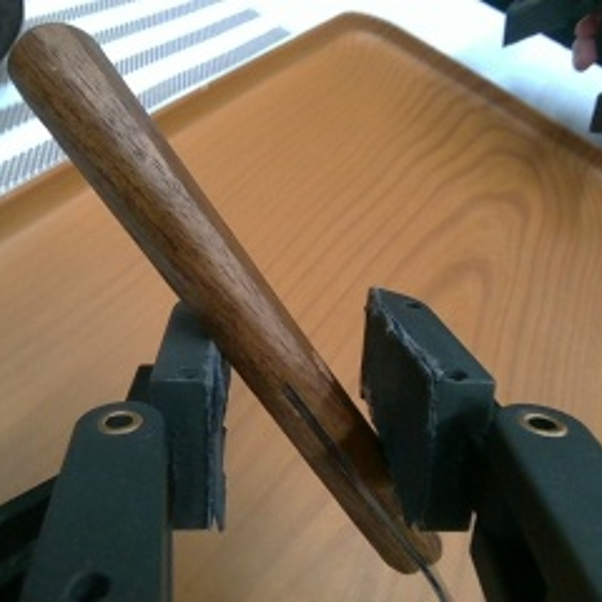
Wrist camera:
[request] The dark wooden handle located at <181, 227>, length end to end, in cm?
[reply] 10.2 cm
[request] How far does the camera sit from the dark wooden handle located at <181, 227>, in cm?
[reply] 8.0 cm
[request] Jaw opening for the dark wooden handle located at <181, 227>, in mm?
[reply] 12 mm
